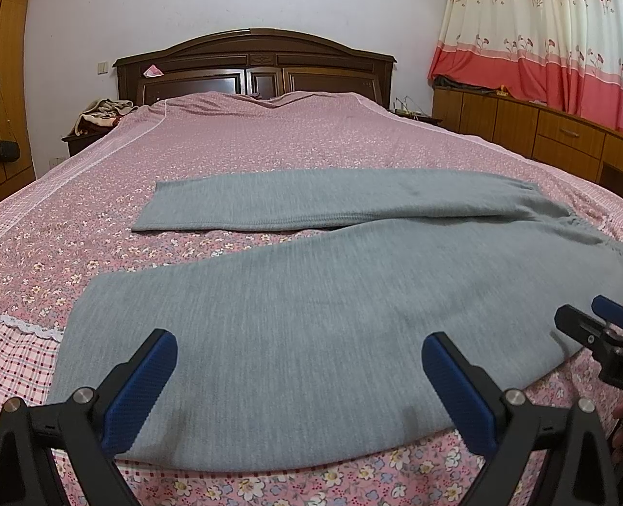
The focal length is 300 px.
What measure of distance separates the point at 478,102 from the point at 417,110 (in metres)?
0.642

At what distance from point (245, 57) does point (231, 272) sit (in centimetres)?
221.7

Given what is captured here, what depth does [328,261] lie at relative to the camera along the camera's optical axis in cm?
20.9

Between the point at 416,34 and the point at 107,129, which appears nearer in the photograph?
the point at 107,129

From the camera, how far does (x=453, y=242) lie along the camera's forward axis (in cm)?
23.8

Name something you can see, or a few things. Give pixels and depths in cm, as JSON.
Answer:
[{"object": "dark wooden headboard", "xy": [253, 62], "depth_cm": 184.1}, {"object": "grey pants", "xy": [311, 328], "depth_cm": 15.4}]

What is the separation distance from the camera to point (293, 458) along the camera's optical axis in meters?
0.094

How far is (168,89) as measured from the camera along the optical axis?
1.716 m

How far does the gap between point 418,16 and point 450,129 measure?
1.138 m

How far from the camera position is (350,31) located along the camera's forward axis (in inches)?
75.38

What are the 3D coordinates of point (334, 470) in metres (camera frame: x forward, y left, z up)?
(0.094, -0.010, -0.086)

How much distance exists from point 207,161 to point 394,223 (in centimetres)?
37.1

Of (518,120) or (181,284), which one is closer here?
(181,284)

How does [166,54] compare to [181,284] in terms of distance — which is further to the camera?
[166,54]

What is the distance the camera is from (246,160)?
489 mm

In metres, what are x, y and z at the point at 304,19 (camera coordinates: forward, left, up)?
(1.793, 0.031, 1.824)

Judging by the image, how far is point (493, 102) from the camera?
1690mm

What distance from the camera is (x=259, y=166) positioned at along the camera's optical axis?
0.452 m
